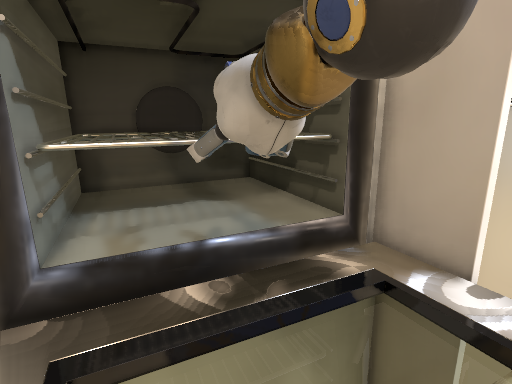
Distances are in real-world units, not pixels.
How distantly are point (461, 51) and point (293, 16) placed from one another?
14.01 inches

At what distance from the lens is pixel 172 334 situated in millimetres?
313

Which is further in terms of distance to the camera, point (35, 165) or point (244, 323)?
point (35, 165)

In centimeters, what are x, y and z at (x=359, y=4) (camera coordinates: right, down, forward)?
(3.9, -7.1, 10.9)

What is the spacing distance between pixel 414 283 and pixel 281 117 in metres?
0.33

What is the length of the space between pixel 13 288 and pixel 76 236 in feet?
0.37

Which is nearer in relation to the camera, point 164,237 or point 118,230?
point 164,237

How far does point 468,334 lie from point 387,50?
338 millimetres

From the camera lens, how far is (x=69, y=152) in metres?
0.61

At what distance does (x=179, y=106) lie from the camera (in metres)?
0.76

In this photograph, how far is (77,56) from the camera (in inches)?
25.53

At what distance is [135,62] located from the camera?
69.8cm

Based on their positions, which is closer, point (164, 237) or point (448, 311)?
point (448, 311)

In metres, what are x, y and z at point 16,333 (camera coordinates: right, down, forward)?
(-0.265, 0.157, 0.321)

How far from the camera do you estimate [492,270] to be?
498 millimetres

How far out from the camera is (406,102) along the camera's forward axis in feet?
1.53

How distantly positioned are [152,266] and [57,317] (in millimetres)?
119

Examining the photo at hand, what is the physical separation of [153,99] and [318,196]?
0.47m

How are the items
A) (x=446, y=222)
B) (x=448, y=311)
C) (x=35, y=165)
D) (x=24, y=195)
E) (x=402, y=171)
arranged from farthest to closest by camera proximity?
(x=402, y=171) → (x=446, y=222) → (x=35, y=165) → (x=448, y=311) → (x=24, y=195)

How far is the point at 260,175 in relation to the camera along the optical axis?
2.694 ft

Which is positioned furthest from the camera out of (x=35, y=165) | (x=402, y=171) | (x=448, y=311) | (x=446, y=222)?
(x=402, y=171)

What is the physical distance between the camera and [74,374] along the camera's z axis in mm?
264

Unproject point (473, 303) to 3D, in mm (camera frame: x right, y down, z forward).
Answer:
(265, 136, 353)
